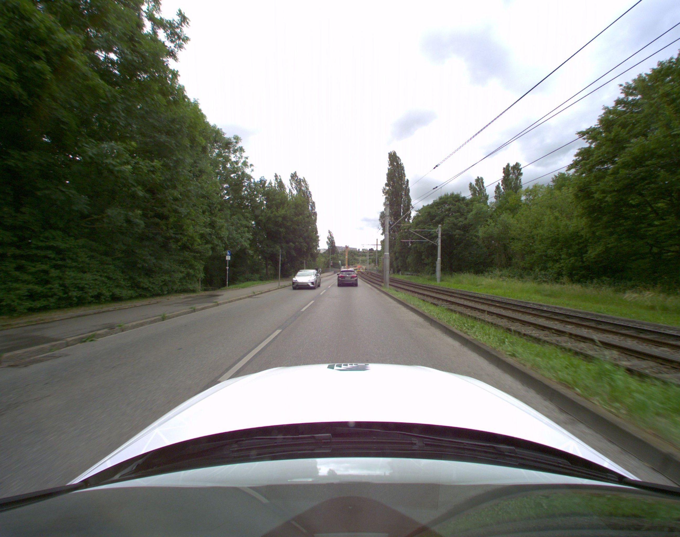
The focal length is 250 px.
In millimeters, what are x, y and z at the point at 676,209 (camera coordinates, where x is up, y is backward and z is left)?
(2746, -12418, -16199)

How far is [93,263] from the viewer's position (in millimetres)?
8542

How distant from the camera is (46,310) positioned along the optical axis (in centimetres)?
764

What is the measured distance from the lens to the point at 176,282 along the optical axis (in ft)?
40.9

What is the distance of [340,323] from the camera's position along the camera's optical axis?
279 inches

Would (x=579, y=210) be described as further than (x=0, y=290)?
Yes

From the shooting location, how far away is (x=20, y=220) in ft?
22.5

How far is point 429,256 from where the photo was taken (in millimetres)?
46002

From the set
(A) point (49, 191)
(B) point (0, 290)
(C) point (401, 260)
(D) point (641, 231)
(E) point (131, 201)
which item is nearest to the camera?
(B) point (0, 290)

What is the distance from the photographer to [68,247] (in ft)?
25.5

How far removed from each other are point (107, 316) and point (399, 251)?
5205 cm

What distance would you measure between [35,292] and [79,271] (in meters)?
1.40

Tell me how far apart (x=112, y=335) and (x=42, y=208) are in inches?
219

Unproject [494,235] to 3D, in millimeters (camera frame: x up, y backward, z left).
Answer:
(3581, -28951, -17061)

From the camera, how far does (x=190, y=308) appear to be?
930 centimetres

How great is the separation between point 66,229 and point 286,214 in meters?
21.2

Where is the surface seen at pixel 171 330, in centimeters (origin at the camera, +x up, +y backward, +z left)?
(-161, -652, 444)

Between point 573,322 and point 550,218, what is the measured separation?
15.5m

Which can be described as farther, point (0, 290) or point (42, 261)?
point (42, 261)

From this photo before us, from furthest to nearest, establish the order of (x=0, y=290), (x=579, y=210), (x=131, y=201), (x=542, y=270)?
(x=542, y=270) → (x=579, y=210) → (x=131, y=201) → (x=0, y=290)

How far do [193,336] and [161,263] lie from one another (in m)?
7.19

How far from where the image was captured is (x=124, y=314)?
8028 millimetres

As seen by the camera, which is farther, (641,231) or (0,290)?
(641,231)
